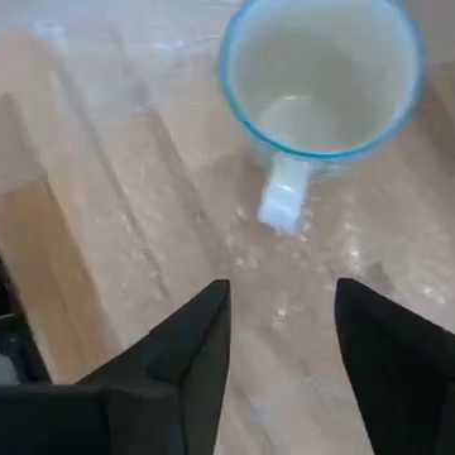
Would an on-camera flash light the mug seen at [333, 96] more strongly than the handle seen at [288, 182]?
no
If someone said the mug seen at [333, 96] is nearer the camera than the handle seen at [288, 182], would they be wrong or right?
wrong
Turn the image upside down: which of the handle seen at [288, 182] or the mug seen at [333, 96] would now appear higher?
the handle
